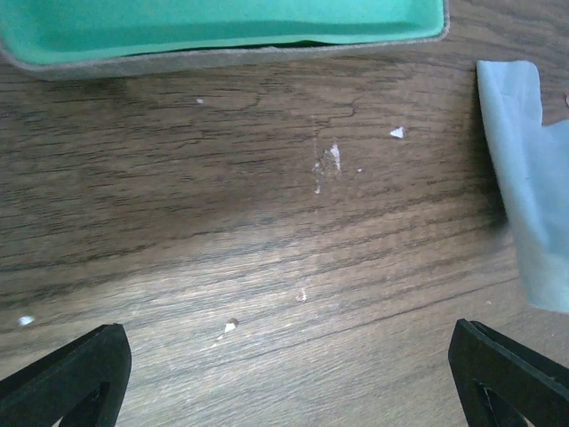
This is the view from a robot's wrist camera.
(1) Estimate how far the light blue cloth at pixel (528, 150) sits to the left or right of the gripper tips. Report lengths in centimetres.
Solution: 13.4 cm to the right.
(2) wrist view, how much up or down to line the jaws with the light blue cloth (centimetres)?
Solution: 2.4 cm up.
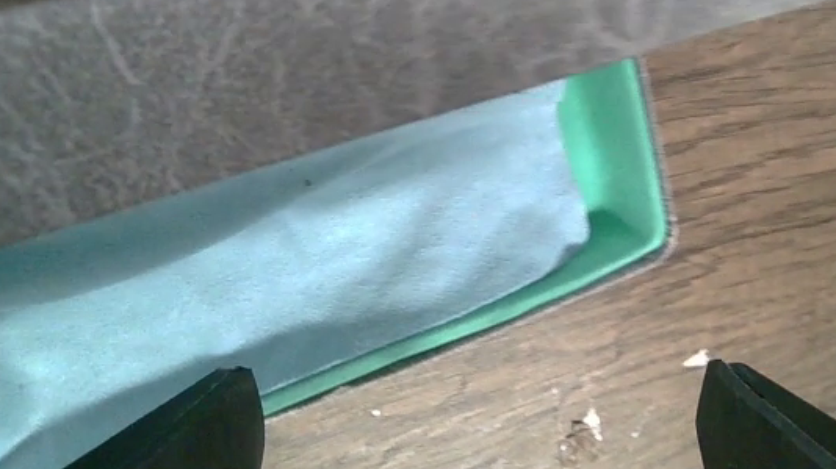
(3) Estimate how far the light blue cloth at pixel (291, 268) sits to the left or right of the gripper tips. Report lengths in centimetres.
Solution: 4.1 cm to the left.
